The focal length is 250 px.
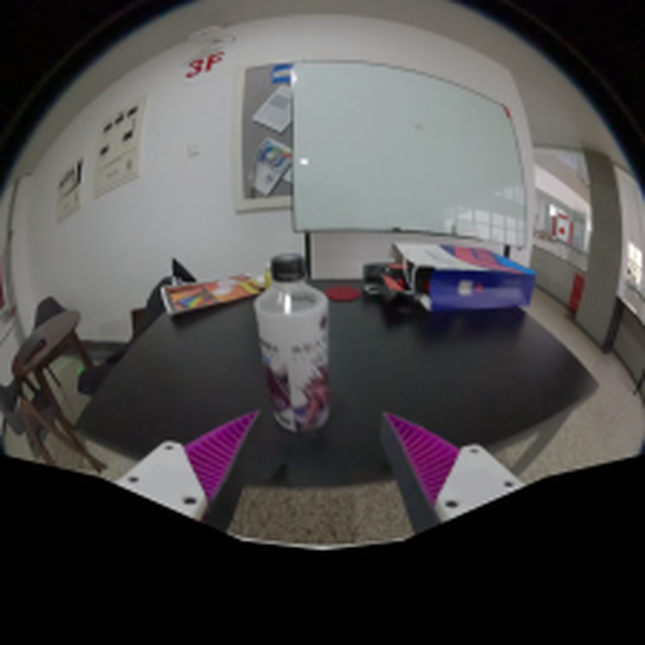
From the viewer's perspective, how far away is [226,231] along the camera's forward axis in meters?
1.350

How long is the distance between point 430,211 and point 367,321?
2.365 ft

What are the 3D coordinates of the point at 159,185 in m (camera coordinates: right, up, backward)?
(-1.032, 0.860, -1.156)

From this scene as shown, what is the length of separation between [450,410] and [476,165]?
1155 mm

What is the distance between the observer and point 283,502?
83.2cm

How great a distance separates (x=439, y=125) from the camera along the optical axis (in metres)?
0.770

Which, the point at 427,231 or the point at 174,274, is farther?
the point at 427,231

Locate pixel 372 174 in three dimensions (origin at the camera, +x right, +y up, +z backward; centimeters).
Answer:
(20.0, 59.0, -87.1)

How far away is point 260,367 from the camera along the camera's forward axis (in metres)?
0.378

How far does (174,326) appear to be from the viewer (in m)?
0.494

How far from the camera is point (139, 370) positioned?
1.156ft

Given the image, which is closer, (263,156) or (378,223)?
(378,223)

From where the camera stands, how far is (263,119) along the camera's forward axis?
3.375ft

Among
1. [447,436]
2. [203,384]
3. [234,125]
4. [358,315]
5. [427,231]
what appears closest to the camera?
[447,436]

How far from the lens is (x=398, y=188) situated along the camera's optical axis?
89.2cm

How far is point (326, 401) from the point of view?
0.892 feet

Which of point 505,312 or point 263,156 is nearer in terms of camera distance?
point 505,312

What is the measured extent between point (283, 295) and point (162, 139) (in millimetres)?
1698

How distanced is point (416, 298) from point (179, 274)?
0.839m

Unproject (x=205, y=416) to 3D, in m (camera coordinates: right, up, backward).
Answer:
(-0.150, -0.121, -0.283)

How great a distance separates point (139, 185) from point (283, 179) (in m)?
1.008

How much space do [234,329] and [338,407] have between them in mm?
281

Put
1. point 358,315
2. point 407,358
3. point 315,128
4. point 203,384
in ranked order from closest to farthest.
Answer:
point 203,384 < point 407,358 < point 358,315 < point 315,128
